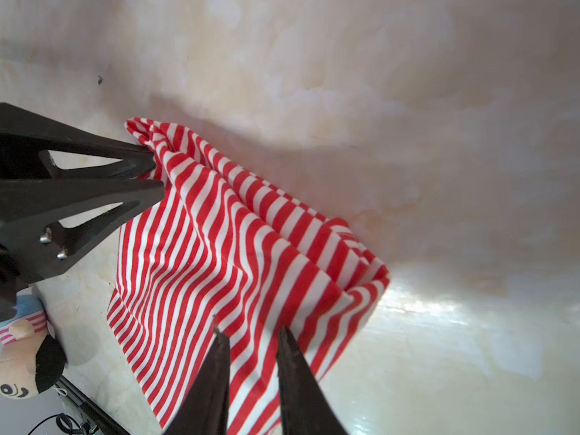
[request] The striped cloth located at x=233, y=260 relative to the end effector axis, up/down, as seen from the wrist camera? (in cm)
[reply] Up: 0.4 cm
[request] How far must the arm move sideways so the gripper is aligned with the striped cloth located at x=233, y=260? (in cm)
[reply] Left: 0.9 cm
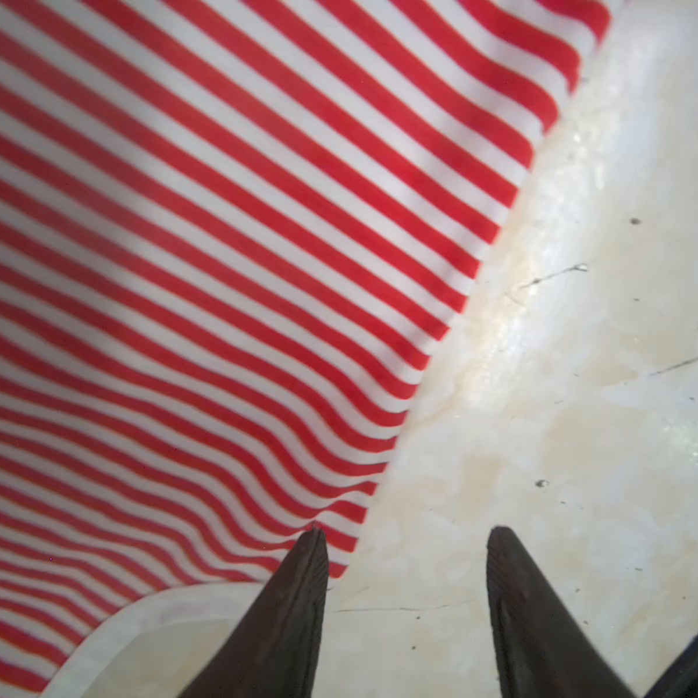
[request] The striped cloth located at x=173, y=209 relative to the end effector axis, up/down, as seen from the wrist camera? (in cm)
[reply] Up: 7.1 cm
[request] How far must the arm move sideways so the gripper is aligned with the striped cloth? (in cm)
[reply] Left: 5.6 cm
